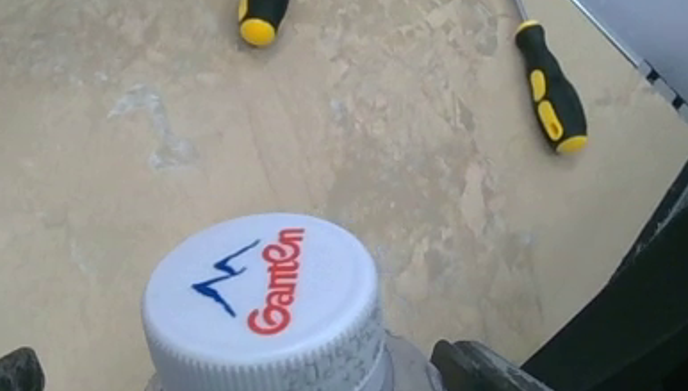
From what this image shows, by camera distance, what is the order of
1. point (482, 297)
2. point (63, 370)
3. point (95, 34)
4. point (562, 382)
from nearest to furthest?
1. point (562, 382)
2. point (63, 370)
3. point (95, 34)
4. point (482, 297)

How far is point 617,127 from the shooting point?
0.589m

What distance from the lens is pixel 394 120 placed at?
19.71 inches

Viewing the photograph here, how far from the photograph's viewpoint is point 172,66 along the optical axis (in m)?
0.447

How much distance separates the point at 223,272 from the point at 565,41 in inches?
21.28

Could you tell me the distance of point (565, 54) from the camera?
597 mm

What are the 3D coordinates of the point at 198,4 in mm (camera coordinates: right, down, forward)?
(-90, -118, 473)

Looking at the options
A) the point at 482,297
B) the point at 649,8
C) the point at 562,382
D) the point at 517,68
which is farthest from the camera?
the point at 649,8

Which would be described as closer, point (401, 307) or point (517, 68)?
point (401, 307)

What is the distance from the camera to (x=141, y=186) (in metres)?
0.408

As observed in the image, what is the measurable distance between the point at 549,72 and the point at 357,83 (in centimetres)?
14.2

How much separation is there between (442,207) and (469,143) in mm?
57

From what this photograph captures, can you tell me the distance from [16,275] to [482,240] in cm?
27.8

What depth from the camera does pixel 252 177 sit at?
17.28 inches

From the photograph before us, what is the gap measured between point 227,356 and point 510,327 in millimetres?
395

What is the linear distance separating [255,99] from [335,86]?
2.25 inches

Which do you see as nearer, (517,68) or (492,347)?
(492,347)

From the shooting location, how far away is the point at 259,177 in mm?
441

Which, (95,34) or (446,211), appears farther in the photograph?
(446,211)

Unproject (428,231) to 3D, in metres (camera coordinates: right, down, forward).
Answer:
(0.051, 0.022, 0.476)

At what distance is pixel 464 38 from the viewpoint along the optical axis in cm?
55.8

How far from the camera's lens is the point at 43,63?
1.357 feet

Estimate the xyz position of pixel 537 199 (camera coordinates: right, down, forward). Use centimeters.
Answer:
(12.9, 0.3, 52.5)
